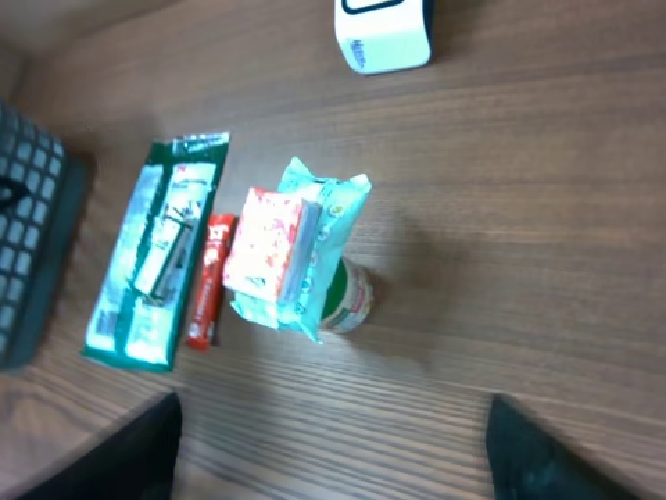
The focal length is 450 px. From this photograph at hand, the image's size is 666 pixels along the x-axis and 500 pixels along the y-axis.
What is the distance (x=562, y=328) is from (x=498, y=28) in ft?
0.939

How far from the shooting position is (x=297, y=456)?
399mm

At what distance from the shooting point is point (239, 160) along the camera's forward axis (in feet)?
1.760

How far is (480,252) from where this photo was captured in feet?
1.231

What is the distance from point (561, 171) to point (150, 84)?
580 millimetres

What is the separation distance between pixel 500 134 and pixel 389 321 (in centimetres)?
19.2

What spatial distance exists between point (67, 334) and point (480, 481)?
0.534 meters

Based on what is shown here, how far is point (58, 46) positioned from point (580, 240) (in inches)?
37.36

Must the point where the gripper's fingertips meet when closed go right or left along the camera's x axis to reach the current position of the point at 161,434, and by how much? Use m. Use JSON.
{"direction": "left", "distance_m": 0.029}

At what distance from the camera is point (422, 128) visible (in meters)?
0.434

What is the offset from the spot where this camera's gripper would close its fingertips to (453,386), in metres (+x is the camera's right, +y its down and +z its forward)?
(0.095, 0.073, 0.261)

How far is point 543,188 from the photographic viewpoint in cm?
36.7

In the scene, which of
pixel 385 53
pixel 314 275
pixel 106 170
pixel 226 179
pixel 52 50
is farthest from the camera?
pixel 52 50

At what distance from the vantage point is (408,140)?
437mm

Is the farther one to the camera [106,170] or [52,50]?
[52,50]

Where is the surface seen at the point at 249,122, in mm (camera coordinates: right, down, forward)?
(-102, -154, 547)

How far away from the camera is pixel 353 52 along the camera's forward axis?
45.3 cm

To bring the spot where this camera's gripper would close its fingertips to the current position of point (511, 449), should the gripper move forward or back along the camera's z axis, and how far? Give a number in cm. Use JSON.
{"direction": "back", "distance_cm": 2.0}

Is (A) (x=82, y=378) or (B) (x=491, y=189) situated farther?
(A) (x=82, y=378)

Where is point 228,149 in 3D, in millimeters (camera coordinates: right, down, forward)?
(-128, -123, 551)

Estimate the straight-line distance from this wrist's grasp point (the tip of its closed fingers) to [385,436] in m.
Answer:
0.302

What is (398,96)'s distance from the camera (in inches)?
17.99

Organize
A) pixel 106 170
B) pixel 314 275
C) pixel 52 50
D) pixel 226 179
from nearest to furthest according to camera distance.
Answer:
1. pixel 314 275
2. pixel 226 179
3. pixel 106 170
4. pixel 52 50

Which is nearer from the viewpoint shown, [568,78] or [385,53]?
[568,78]

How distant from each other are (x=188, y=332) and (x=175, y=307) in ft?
0.105

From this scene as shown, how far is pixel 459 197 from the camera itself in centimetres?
39.7

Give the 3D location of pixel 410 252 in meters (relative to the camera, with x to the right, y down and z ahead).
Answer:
(0.069, 0.002, 0.404)
